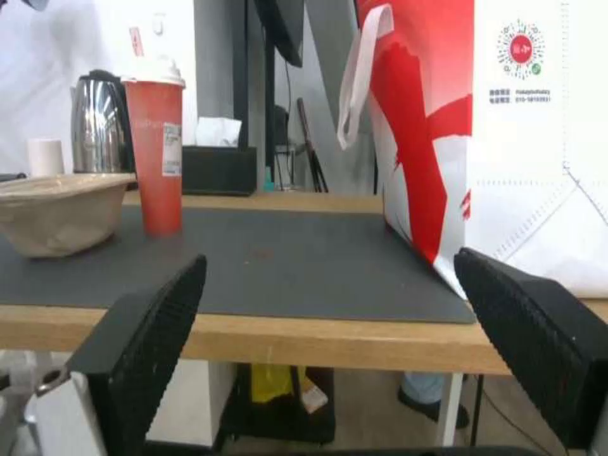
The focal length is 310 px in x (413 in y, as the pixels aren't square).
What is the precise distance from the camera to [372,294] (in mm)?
325

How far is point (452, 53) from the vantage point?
316mm

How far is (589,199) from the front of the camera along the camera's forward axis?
0.31 meters

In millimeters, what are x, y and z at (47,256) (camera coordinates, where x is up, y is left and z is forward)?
(-25, 322, 376)

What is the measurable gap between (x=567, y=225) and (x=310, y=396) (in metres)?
1.14

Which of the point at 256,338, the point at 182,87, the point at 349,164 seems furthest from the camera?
the point at 349,164

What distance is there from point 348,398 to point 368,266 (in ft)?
3.90

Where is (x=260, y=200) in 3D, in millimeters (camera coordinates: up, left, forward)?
(54, 115, 784)

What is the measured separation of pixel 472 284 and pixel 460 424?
1.48 meters

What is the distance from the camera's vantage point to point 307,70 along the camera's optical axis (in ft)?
10.19

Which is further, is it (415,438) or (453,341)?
(415,438)

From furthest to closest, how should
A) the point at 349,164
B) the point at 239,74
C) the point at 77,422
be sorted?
1. the point at 349,164
2. the point at 239,74
3. the point at 77,422

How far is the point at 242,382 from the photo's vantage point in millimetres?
1342

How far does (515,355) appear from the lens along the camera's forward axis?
9.4cm

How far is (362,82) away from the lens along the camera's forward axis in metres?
0.37

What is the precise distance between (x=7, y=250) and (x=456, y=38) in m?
0.59

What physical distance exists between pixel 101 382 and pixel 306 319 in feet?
0.73

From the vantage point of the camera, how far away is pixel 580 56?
0.984ft

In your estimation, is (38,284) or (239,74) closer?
(38,284)

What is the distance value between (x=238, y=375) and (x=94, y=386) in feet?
4.58

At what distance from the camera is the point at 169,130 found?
18.13 inches

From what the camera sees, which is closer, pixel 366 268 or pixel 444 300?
pixel 444 300

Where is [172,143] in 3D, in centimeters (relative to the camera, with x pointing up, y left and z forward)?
(9.8, 20.5, 46.8)
